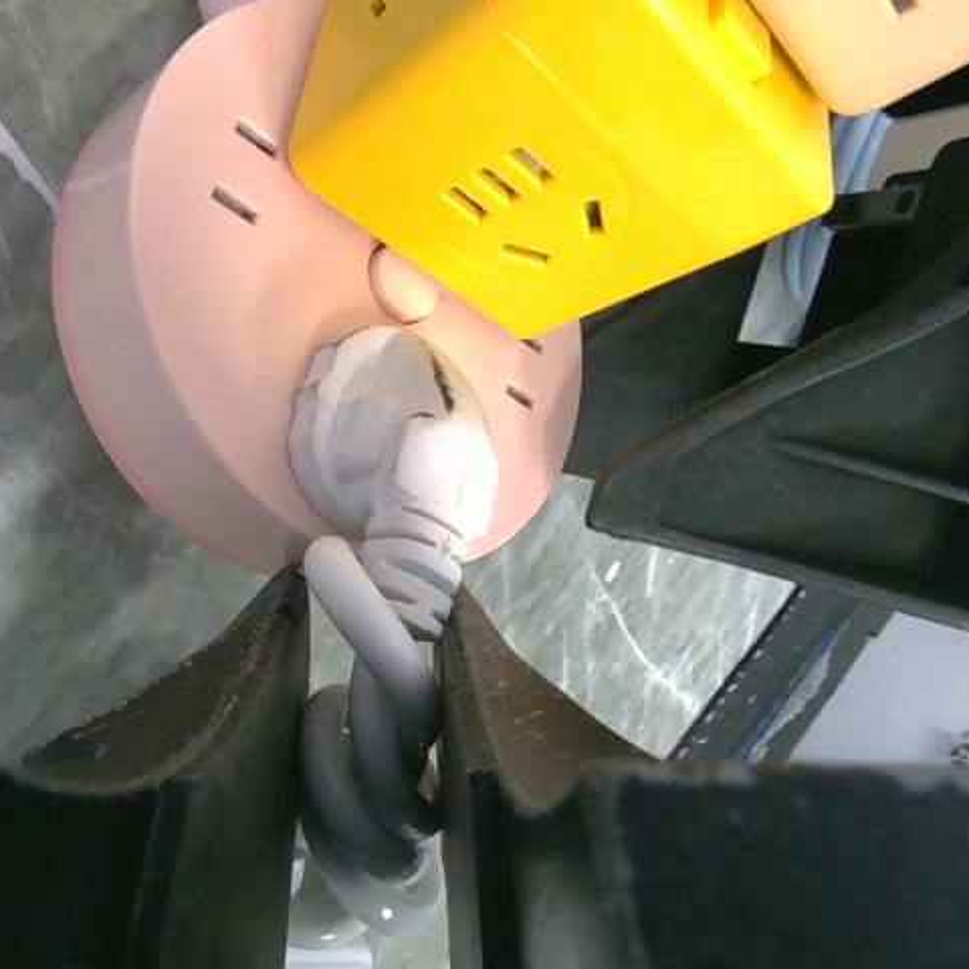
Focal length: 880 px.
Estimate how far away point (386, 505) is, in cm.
13.7
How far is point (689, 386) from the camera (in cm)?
24.9
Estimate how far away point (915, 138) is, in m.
0.231
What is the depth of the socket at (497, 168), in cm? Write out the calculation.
True span: about 7.8 cm
Endpoints: (295, 168), (830, 168)
Span in pixels = 830 - 295 = 535 px
Depth = focal length * true span / span in pixels = 880 * 7.8 / 535 = 12.8 cm
